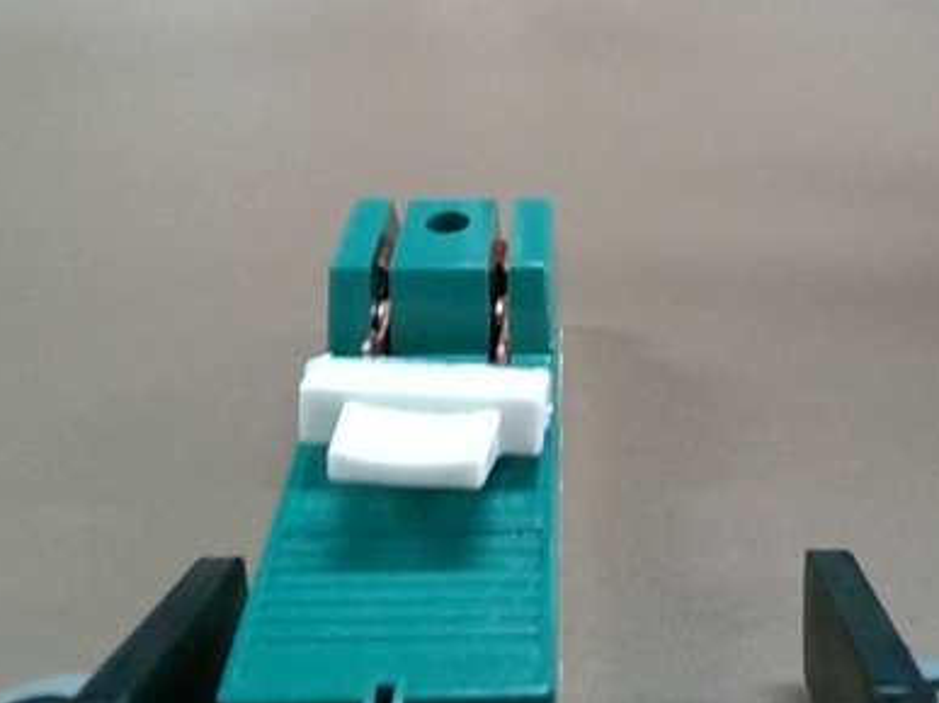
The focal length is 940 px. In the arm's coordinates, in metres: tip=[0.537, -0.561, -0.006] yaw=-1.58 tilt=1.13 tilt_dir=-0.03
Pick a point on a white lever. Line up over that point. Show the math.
White lever: pixel (425, 425)
Where the gripper would land: (530, 574)
Offset right in the picture ≈ -0.015 m
Offset up in the picture ≈ -0.007 m (measured in the arm's xy plane; from this camera angle, the point appears above the landing spot)
Picture right, in the arm's axes = (cos(yaw), sin(yaw)) = (cos(-1.58), sin(-1.58)) = (-0.009, -1.000)
Picture up, in the arm's axes = (-sin(yaw), cos(yaw)) = (1.000, -0.009)
Move = offset right · picture right + offset up · picture up = -0.015 · (-0.009, -1.000) + (-0.007) · (1.000, -0.009) = (-0.007, 0.015) m
New position = tip + move = (0.537, -0.561) + (-0.007, 0.015) = (0.530, -0.546) m
Length of the move = √((-0.007)² + 0.015²) = 0.017 m
Already lined up (within 0.02 m)? 0.017 < 0.02, so yes
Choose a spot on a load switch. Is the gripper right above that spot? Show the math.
Load switch: pixel (416, 573)
Where the gripper would land: (530, 574)
Offset right in the picture ≈ -0.015 m
Offset up in the picture ≈ -0.023 m
Picture right, in the arm's axes = (cos(yaw), sin(yaw)) = (cos(-1.58), sin(-1.58)) = (-0.009, -1.000)
Picture up, in the arm's axes = (-sin(yaw), cos(yaw)) = (1.000, -0.009)
Move = offset right · picture right + offset up · picture up = -0.015 · (-0.009, -1.000) + (-0.023) · (1.000, -0.009) = (-0.023, 0.015) m
New position = tip + move = (0.537, -0.561) + (-0.023, 0.015) = (0.514, -0.546) m
Length of the move = √((-0.023)² + 0.015²) = 0.027 m
Lined up (within 0.02 m)? 0.027 ≥ 0.02, so no
